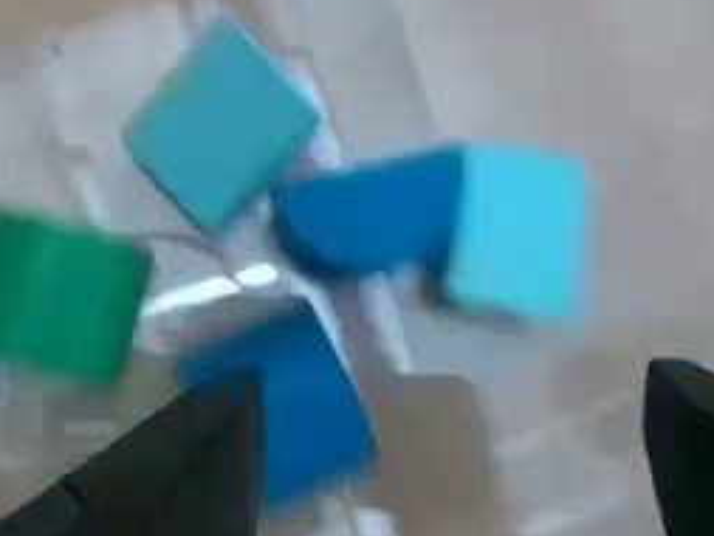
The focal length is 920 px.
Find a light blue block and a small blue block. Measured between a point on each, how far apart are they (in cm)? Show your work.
Light blue block: pixel (224, 125), depth ≈ 19.1 cm
Small blue block: pixel (317, 424), depth ≈ 18.5 cm
Gap across the image ≈ 6.4 cm
Depth gap = 19.1 - 18.5 = 0.6 cm
Distance = sqrt(gap across the image^2 + depth gap^2) = sqrt(6.4^2 + 0.6^2) = 6.4 cm
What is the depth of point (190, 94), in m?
0.191
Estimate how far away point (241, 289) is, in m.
0.208
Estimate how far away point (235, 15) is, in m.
0.215
